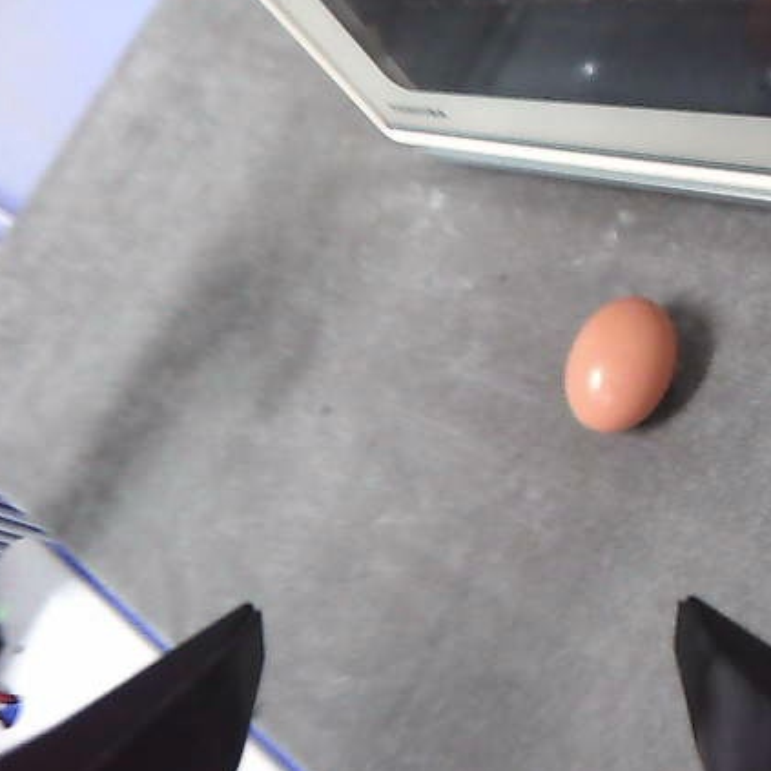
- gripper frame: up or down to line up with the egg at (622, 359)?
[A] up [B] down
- [B]
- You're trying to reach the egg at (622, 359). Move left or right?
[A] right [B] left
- [A]
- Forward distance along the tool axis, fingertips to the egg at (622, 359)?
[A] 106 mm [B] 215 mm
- [B]
